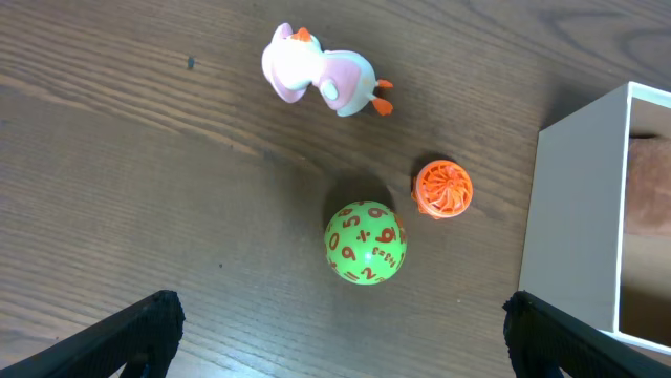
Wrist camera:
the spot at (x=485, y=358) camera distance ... 30 cm.
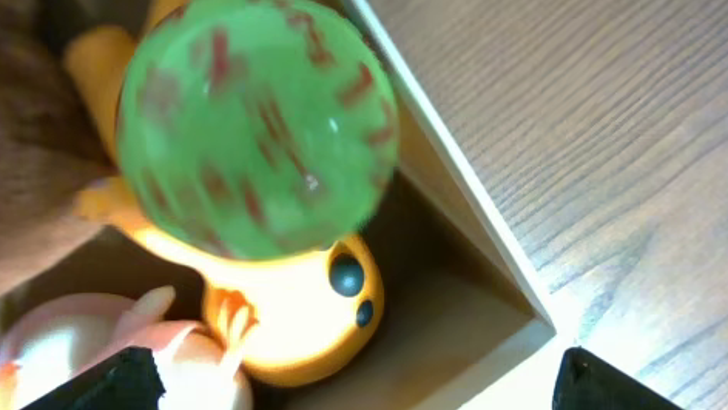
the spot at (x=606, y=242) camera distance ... 24 cm.
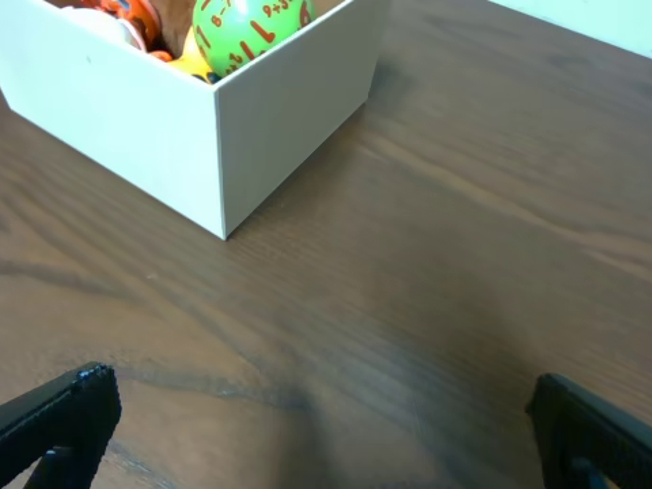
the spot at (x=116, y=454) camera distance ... 18 cm.
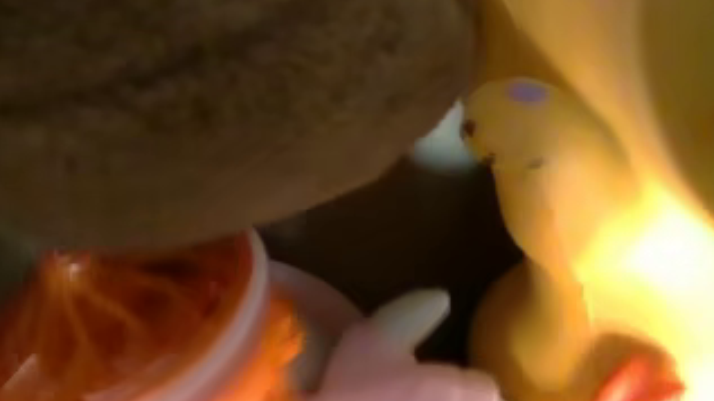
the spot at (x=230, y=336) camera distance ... 10 cm.
